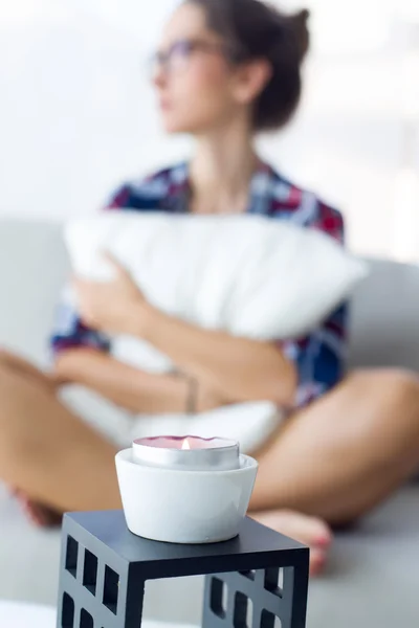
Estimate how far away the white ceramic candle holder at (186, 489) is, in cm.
65.5
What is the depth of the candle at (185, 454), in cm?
65.7
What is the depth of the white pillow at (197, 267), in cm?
129.4
